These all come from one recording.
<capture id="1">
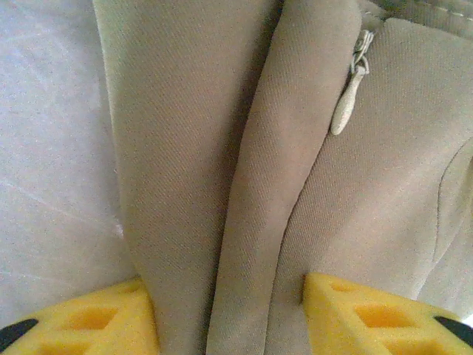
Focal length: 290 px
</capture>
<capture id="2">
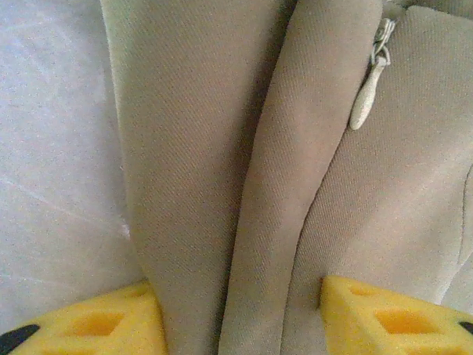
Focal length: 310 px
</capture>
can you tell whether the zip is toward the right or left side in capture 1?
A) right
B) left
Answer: A
